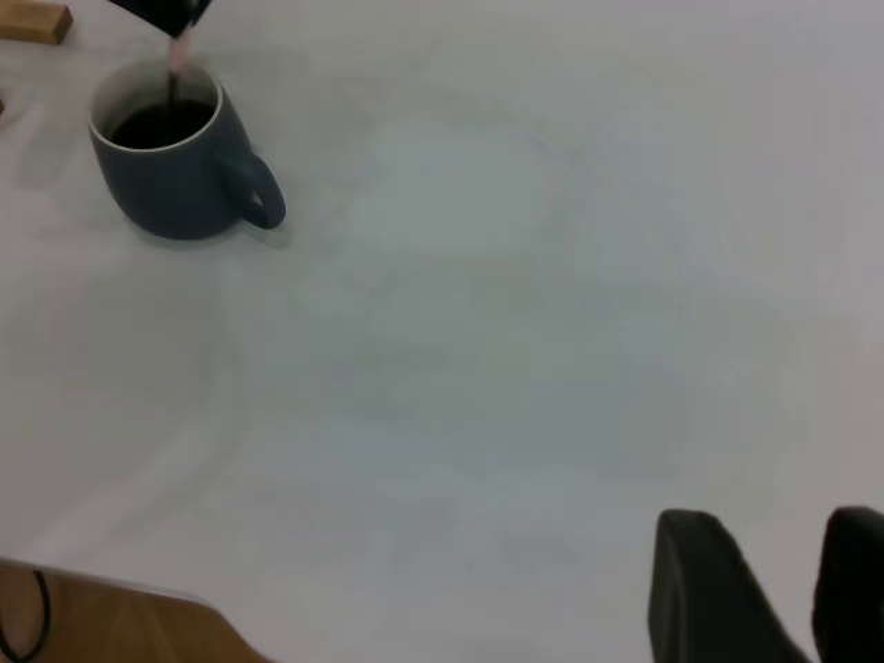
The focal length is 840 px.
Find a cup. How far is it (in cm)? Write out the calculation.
Pixel: (185, 189)
Edge pixels: (112, 195), (241, 122)
Size in the image = sqrt((241 - 112)^2 + (195 - 122)^2) = 148 px
Physical size: about 9.8 cm
Distance = focal length * physical size / size in the image = 840 * 9.8 / 148 = 55.6 cm
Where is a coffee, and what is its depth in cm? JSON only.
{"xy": [155, 127], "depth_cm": 57.2}
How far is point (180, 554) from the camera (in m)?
0.47
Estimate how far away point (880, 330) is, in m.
0.55
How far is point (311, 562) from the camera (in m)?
0.47
